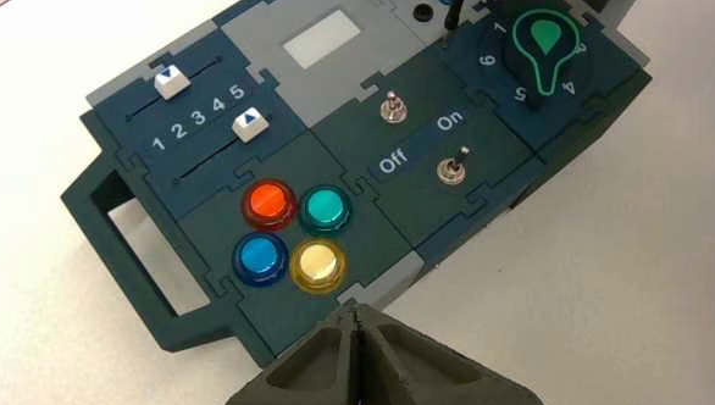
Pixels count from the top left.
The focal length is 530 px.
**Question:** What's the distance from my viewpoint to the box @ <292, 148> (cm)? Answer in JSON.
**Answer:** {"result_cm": 32.5}

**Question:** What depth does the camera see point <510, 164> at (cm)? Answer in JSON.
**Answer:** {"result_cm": 32.9}

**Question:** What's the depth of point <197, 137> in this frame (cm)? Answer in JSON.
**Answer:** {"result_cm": 32.5}

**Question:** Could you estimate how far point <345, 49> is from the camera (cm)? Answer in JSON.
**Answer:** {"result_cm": 35.5}

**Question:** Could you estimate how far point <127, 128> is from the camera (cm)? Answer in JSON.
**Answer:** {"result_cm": 32.4}

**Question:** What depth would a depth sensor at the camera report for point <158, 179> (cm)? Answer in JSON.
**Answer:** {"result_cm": 31.2}

